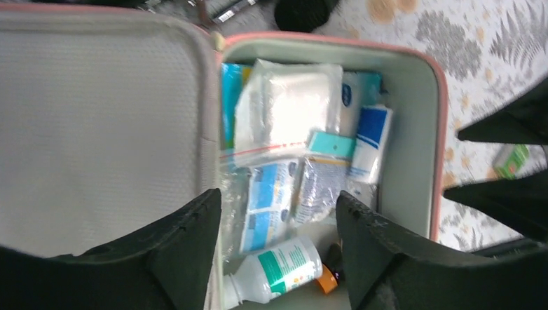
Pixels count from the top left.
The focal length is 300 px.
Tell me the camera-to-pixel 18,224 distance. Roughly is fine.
about 21 cm
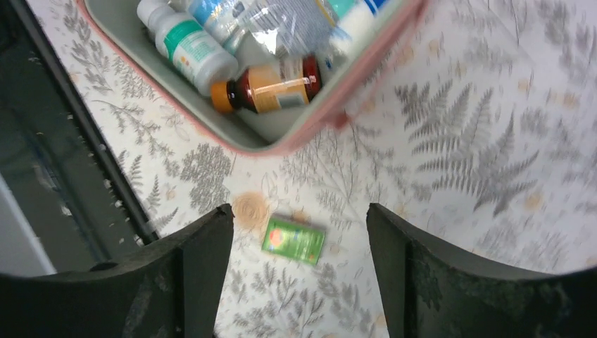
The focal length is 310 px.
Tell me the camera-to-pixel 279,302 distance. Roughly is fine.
about 33 cm
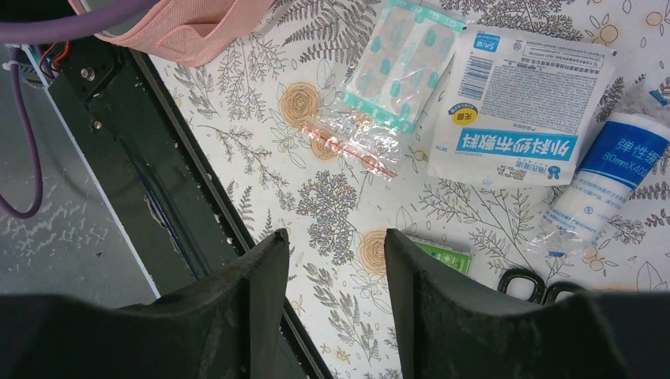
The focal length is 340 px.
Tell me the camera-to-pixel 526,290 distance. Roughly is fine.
about 26 cm
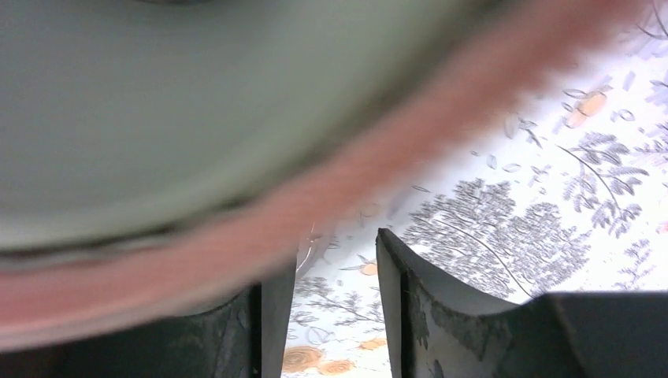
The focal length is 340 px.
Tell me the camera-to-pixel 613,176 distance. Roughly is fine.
about 17 cm
